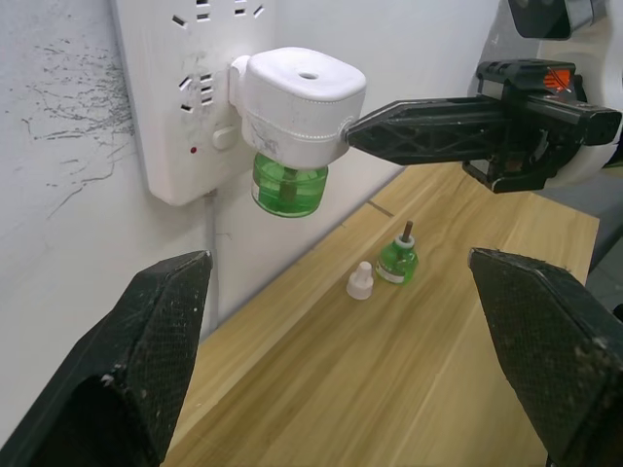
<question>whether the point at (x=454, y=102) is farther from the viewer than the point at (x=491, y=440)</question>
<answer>no</answer>
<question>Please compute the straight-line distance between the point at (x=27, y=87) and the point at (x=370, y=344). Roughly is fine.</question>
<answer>I'd say 0.33 metres.</answer>
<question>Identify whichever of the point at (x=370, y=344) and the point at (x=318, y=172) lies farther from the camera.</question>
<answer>The point at (x=370, y=344) is further away.</answer>
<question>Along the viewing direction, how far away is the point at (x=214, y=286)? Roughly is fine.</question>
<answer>The point at (x=214, y=286) sits about 0.35 metres away.</answer>
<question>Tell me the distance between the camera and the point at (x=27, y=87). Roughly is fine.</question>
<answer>Depth: 0.15 metres.</answer>
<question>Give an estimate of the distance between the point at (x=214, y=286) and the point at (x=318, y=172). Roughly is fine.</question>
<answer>About 0.19 metres.</answer>
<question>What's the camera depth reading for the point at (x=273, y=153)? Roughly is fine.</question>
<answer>The camera is 0.19 metres from the point at (x=273, y=153).</answer>
